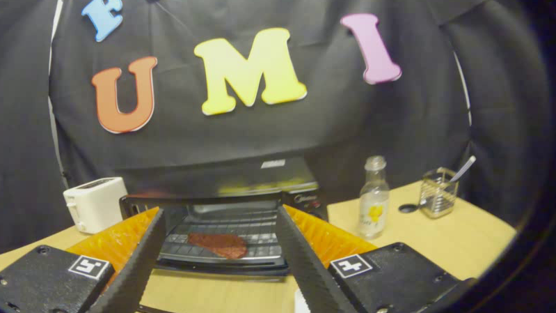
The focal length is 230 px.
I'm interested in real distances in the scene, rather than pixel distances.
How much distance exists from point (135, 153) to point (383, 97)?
2.987 ft

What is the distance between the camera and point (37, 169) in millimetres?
483

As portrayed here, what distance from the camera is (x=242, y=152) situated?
718 millimetres

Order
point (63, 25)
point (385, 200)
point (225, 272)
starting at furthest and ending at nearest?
point (63, 25) > point (385, 200) > point (225, 272)

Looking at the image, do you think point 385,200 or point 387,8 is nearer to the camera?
point 385,200

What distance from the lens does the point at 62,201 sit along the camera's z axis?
563mm

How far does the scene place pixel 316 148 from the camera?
723 mm

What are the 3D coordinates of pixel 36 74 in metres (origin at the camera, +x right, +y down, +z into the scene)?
(-0.957, -0.346, 0.436)

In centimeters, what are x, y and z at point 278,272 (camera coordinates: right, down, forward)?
(1.7, 23.1, 34.7)

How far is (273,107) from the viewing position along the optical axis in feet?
2.31

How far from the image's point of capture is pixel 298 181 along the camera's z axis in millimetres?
362

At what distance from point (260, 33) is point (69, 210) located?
0.92 meters

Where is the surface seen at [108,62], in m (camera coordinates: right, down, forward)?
(-0.642, -0.407, 0.610)

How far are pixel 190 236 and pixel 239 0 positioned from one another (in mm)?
894

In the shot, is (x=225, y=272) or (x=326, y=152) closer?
(x=225, y=272)

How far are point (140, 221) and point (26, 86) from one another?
39.26 inches

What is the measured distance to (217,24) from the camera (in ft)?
2.15

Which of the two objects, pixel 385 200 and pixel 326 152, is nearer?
pixel 385 200

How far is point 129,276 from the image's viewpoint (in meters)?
0.07

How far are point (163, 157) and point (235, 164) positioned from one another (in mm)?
254

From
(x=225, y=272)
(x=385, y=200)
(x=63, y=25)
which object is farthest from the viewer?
(x=63, y=25)

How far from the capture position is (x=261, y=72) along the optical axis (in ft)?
2.25

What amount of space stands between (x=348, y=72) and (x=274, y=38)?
11.19 inches
